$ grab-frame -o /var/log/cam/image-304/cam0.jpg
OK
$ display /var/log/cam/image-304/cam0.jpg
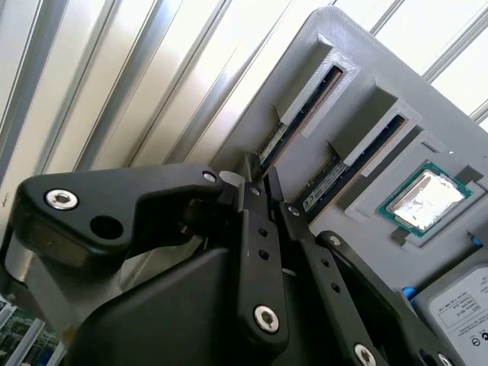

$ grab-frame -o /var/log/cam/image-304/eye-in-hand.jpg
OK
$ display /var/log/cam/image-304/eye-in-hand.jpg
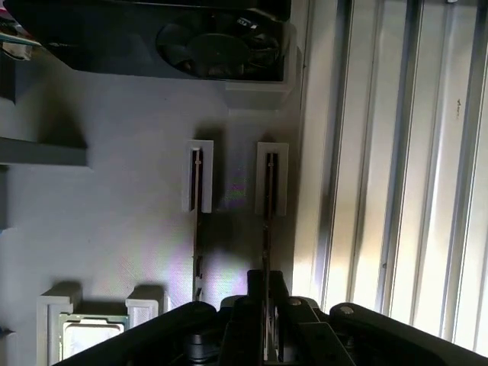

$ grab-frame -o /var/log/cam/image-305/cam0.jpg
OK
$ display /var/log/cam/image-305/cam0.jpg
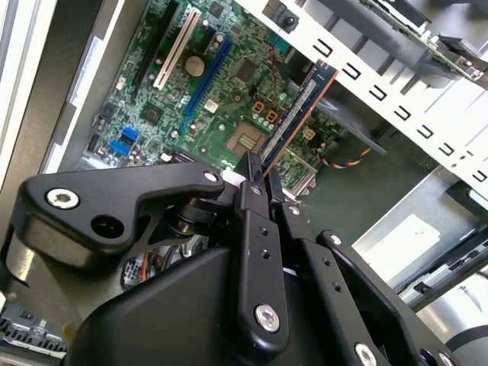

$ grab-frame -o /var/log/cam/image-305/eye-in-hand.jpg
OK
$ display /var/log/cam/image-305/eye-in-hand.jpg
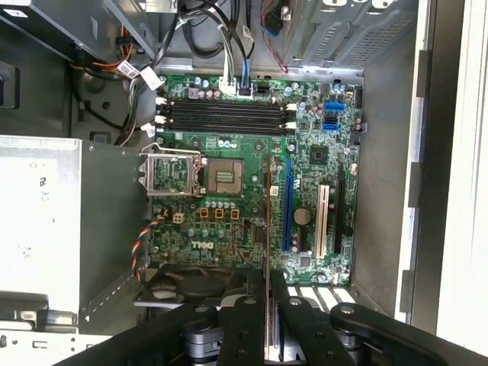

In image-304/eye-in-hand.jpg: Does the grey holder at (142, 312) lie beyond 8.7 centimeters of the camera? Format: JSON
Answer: {"estimate": true}
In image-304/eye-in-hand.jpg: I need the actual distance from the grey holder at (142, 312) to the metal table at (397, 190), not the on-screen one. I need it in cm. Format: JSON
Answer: {"estimate_cm": 16}
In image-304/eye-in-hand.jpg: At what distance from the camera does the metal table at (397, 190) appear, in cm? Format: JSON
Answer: {"estimate_cm": 17}
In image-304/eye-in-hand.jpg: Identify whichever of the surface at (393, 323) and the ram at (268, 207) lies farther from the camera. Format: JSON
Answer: {"estimate": "ram at (268, 207)"}
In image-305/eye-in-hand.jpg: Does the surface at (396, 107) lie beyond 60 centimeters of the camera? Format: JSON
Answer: {"estimate": false}
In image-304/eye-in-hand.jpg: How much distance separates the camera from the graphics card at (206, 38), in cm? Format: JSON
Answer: {"estimate_cm": 11}
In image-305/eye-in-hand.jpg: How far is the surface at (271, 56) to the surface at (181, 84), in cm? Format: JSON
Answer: {"estimate_cm": 11}
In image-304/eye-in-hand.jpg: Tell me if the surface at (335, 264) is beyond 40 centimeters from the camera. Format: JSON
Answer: {"estimate": false}
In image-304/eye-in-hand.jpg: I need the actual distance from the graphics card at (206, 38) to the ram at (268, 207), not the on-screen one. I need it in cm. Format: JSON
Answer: {"estimate_cm": 8}
